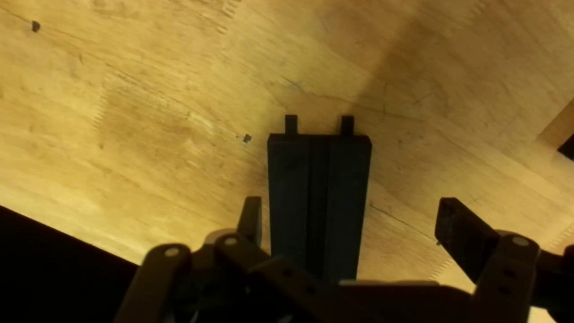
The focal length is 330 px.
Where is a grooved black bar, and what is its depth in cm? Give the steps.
Position in the image: (318, 202)
Edges: (268, 198), (366, 199)
Apparent size = sqrt((366 - 268)^2 + (199 - 198)^2) = 98 px
True size: about 6.3 cm
Depth = focal length * true size / apparent size = 330 * 6.3 / 98 = 21.2 cm
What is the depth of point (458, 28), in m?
0.179
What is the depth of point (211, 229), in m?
0.251
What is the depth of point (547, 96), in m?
0.192
